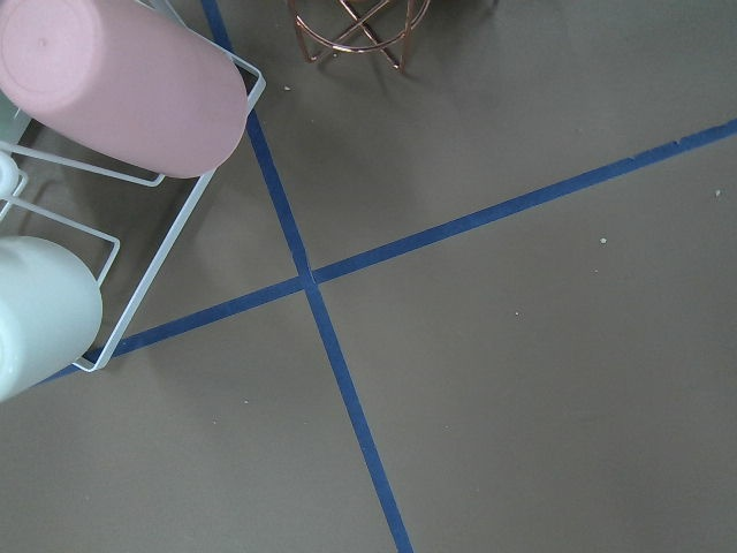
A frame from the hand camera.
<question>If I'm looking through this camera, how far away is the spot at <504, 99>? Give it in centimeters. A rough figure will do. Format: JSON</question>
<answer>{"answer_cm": 36}</answer>
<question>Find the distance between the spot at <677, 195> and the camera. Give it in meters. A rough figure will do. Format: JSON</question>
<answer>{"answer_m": 0.36}</answer>
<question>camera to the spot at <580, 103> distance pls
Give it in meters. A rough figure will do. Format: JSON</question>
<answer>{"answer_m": 0.36}</answer>
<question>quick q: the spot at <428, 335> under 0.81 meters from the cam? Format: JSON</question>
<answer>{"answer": true}</answer>
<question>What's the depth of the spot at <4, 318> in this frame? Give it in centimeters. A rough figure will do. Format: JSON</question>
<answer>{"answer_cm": 21}</answer>
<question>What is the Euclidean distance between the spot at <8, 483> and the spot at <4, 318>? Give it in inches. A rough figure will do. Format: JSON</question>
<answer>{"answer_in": 9}</answer>
